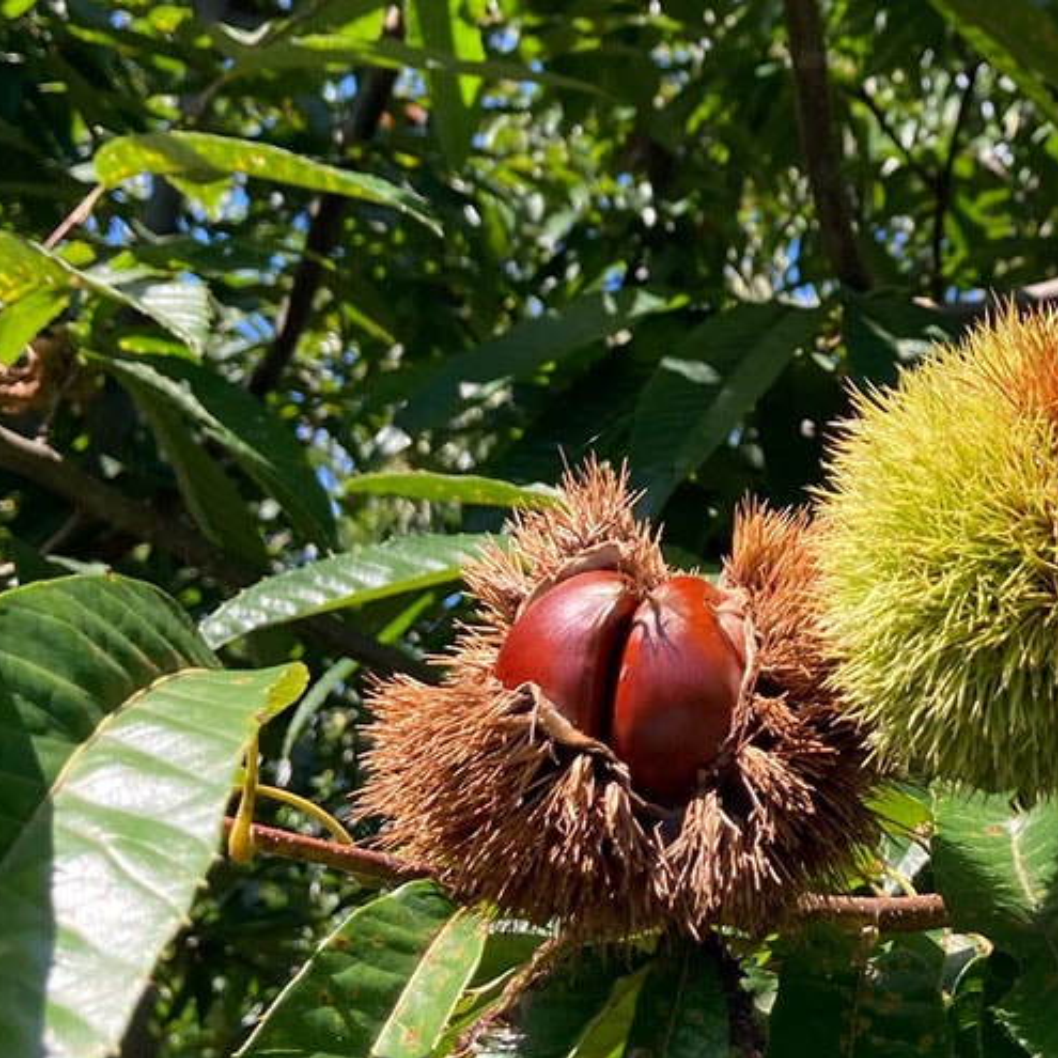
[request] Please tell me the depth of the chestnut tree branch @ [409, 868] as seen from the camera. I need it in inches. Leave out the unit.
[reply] 12.7
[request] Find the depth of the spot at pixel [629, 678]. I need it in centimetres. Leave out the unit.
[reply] 31.1
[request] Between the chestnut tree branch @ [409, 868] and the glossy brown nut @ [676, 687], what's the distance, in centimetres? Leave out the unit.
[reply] 4.5
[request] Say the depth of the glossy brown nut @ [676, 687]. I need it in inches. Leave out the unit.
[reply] 12.2
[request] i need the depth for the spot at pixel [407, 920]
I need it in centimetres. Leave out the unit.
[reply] 31.1
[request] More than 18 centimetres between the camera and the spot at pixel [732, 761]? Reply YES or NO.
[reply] YES
